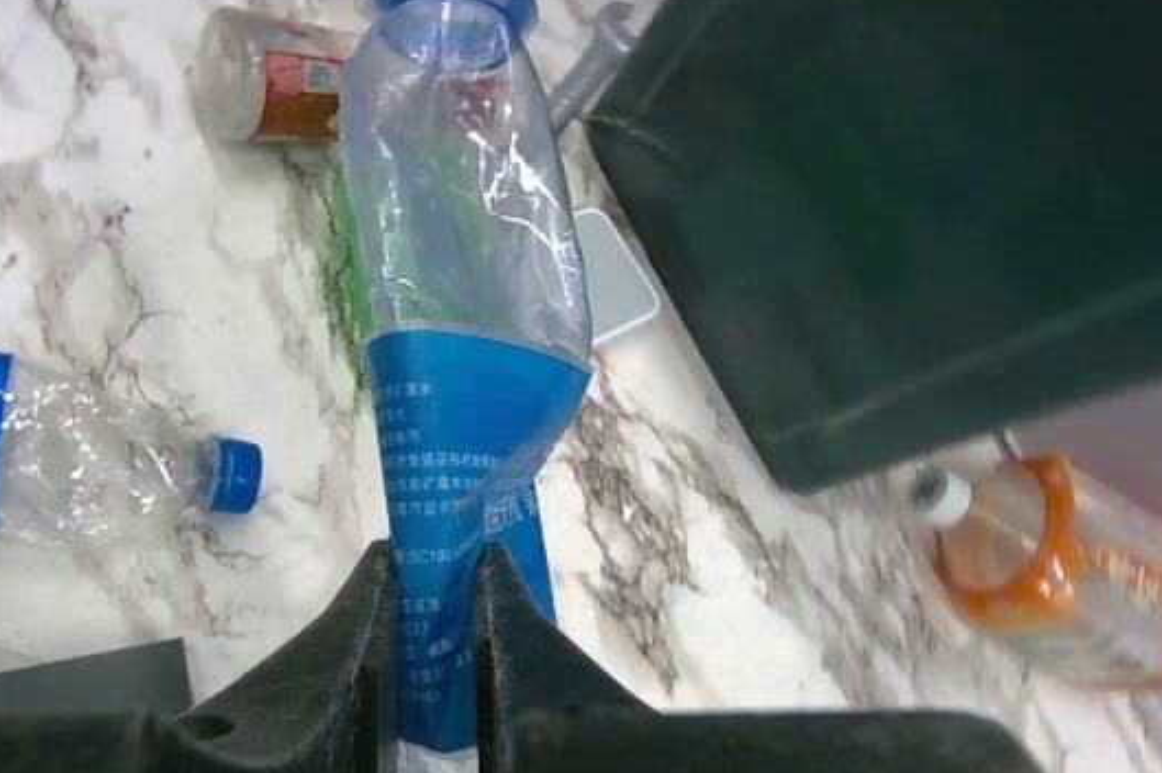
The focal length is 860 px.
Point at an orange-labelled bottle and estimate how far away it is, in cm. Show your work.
Position in the image: (1051, 558)
Endpoints: (1044, 460), (1044, 666)
Apparent size = 666 - 460 = 206 px
Physical size ≈ 11.9 cm
Depth = focal length * physical size / apparent size = 860 * 11.9 / 206 = 49.7 cm
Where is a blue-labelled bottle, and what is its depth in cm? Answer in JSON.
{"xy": [455, 174], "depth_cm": 15.2}
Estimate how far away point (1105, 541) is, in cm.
48.6
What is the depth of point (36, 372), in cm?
31.3
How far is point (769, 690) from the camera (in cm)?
43.7
